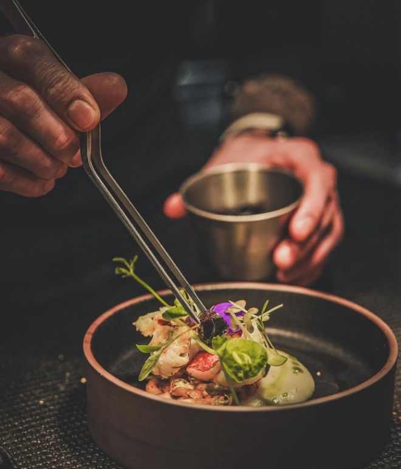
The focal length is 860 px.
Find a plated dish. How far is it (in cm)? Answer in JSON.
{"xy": [216, 353], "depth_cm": 39.4}
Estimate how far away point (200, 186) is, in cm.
55.3
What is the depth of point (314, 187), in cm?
60.1
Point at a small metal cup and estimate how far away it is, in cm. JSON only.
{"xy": [242, 215], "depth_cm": 50.5}
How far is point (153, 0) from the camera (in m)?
0.697
